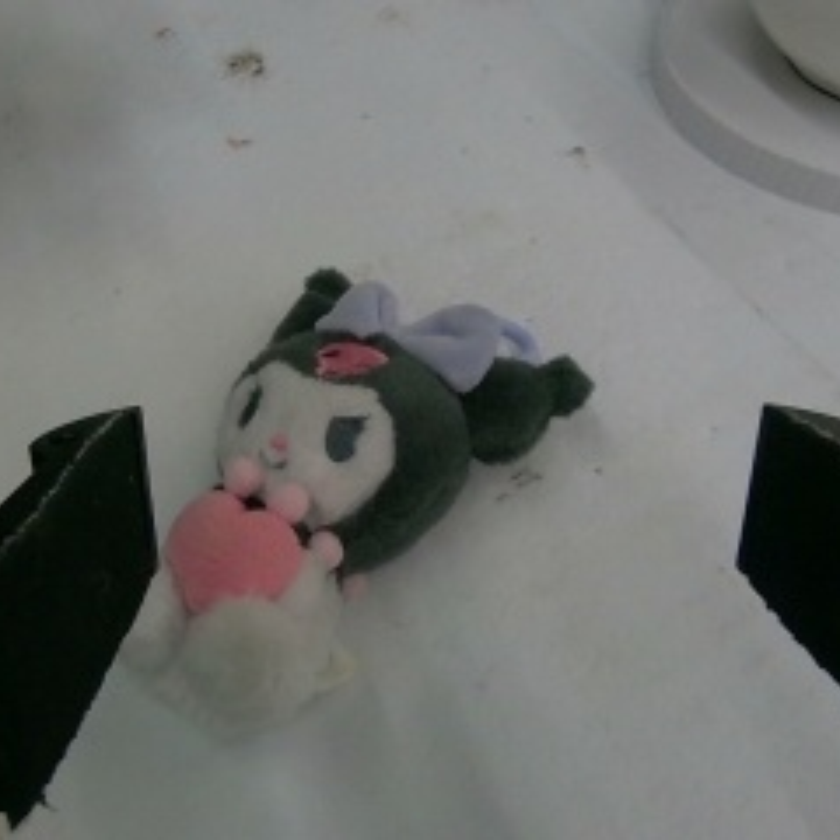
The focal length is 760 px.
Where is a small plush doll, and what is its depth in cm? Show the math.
Position in the image: (376, 400)
Edges: (156, 680), (474, 307)
Size in the image = sqrt((474 - 156)^2 + (680 - 307)^2) = 490 px
Actual size ≈ 11.7 cm
Depth = focal length * actual size / size in the image = 760 * 11.7 / 490 = 18.1 cm
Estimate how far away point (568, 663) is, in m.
0.191
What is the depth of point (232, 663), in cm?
15.5
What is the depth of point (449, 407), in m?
0.185
